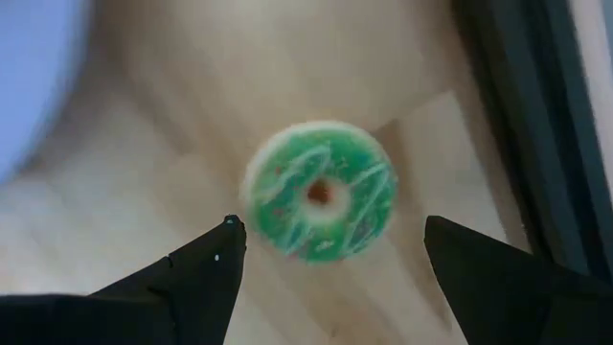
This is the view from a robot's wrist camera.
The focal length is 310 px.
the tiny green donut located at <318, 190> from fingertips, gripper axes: 6 mm left, 12 mm up, 5 mm forward
